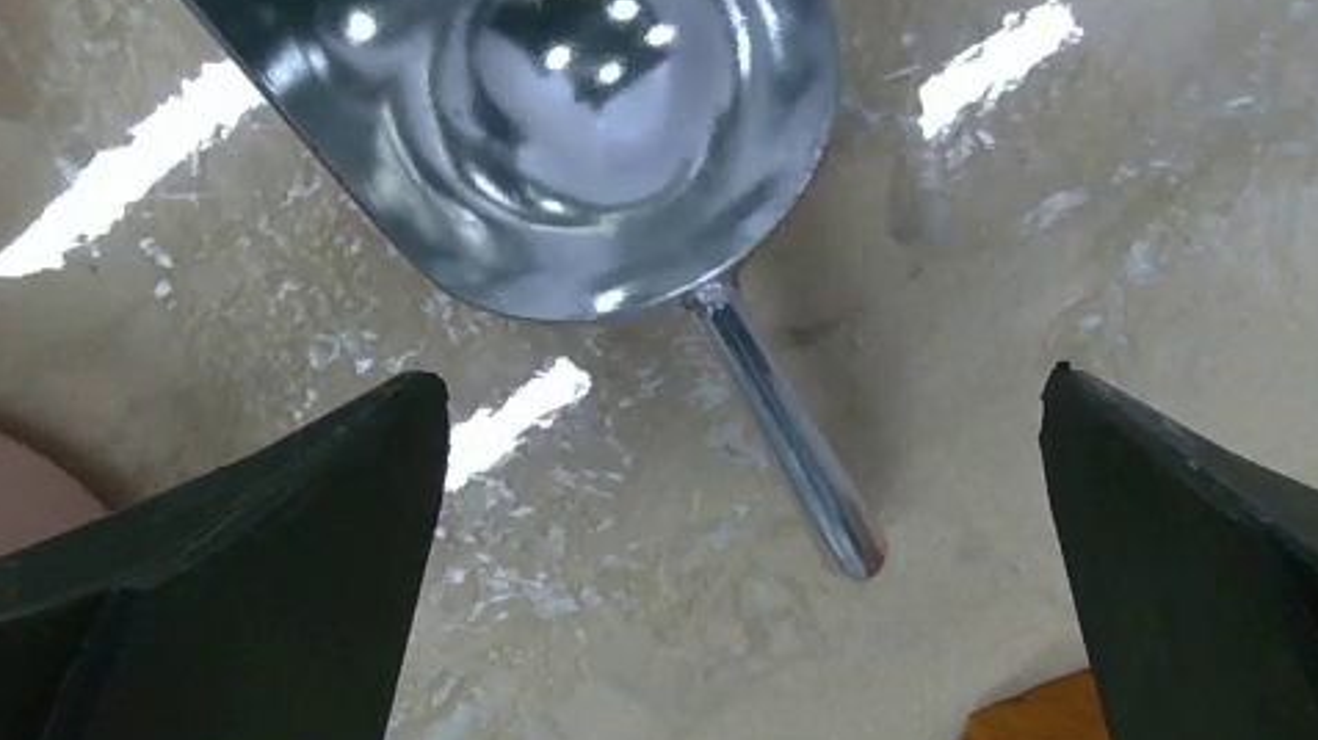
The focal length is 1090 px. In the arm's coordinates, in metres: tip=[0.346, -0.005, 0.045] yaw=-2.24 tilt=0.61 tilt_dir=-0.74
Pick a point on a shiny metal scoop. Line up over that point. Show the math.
Shiny metal scoop: at (573, 12)
Where the gripper would land: (735, 335)
Error right in the picture: about -0.022 m
Error up in the picture: about 0.050 m
Picture right, in the arm's axes = (cos(yaw), sin(yaw)) = (cos(-2.24), sin(-2.24)) = (-0.620, -0.784)
Picture up, in the arm's axes = (-sin(yaw), cos(yaw)) = (0.784, -0.620)
Move = error right * picture right + error up * picture up = -0.022 * (-0.620, -0.784) + 0.050 * (0.784, -0.620) = (0.053, -0.014) m
Goal = tip + move = (0.346, -0.005) + (0.053, -0.014) = (0.399, -0.019) m
Length of the move = sqrt(0.053^2 + (-0.014)^2) = 0.055 m
Lined up before moving (within 0.02 m)? 0.055 >= 0.02, so no
